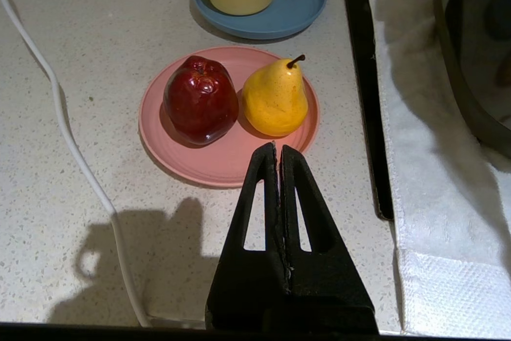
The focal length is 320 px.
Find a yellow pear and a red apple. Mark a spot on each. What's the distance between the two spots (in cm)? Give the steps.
Yellow pear: pixel (273, 90), depth ≈ 30.2 cm
Red apple: pixel (200, 93), depth ≈ 28.8 cm
Difference across the image ≈ 6.8 cm
Depth difference = 30.2 - 28.8 = 1.4 cm
Total distance = √(difference across the image² + depth difference²) = √(6.8² + 1.4²) = 6.9 cm
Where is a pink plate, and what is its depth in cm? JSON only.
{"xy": [210, 164], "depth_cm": 34.2}
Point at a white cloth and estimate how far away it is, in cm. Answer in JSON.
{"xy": [474, 198], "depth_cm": 31.8}
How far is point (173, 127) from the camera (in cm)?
35.6
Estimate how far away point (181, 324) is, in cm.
26.7
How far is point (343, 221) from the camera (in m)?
0.314
